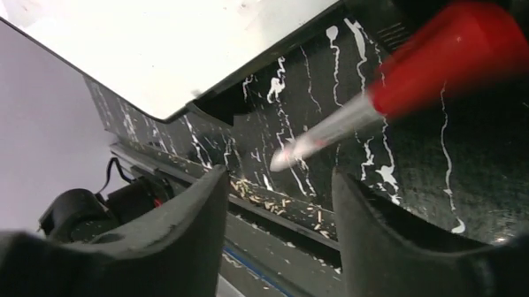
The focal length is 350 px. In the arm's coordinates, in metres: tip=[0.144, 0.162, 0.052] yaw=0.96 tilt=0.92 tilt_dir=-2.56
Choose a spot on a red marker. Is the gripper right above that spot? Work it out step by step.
Red marker: pixel (472, 46)
Going straight down, the gripper lands at: (347, 140)
Gap right in the image: about 0.055 m
Gap up in the image: about 0.066 m
Image right, in the arm's axes = (cos(yaw), sin(yaw)) = (cos(0.96), sin(0.96)) = (0.574, 0.819)
Image up, in the arm's axes = (-sin(yaw), cos(yaw)) = (-0.819, 0.574)
Move = gap right * image right + gap up * image up = 0.055 * (0.574, 0.819) + 0.066 * (-0.819, 0.574) = (-0.022, 0.083) m
New position = tip + move = (0.144, 0.162) + (-0.022, 0.083) = (0.122, 0.245) m
Distance to move = sqrt((-0.022)^2 + 0.083^2) = 0.086 m
Lined up (within 0.02 m)? 0.086 >= 0.02, so no
